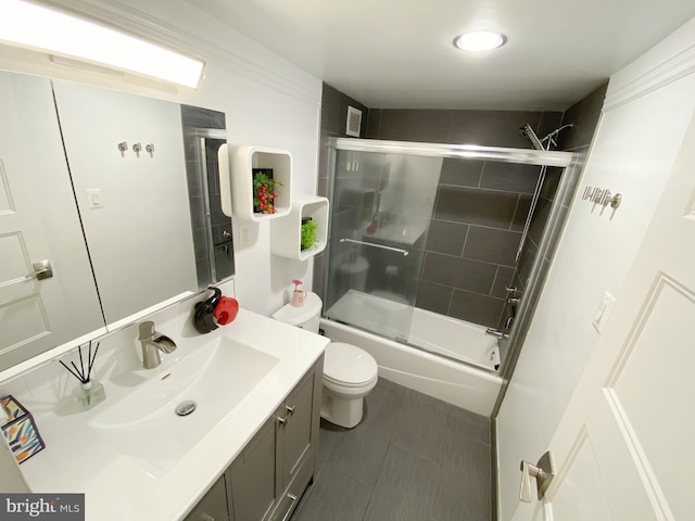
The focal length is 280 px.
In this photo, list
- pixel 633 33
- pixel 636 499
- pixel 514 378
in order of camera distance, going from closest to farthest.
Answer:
1. pixel 636 499
2. pixel 633 33
3. pixel 514 378

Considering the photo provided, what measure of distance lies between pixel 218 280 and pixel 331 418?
116cm

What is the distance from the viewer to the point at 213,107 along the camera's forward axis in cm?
111

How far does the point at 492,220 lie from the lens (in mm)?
2244

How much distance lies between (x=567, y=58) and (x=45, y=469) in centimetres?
211

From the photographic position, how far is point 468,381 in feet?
6.27

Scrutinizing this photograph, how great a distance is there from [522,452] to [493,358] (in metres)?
0.95

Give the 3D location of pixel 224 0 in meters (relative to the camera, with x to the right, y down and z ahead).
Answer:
(-0.39, -0.83, 0.88)

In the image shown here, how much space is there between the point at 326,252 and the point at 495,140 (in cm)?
157

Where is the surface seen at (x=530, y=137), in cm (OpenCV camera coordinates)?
(113, -76, 170)

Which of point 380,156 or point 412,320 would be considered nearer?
point 380,156

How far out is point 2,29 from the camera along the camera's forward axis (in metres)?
0.59

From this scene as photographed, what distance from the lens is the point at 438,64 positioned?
4.11ft

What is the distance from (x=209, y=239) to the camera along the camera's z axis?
1222 mm

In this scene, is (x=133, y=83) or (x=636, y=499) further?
(x=133, y=83)

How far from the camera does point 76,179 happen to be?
80 centimetres

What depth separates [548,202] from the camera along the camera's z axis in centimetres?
171

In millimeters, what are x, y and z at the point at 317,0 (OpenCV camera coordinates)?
(-91, -792, 838)

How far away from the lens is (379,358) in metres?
2.20

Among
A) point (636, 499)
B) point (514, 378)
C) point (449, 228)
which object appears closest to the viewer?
point (636, 499)

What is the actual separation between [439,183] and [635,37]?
1.42 meters

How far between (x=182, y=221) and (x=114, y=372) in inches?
23.6

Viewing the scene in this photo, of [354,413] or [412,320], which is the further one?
[412,320]
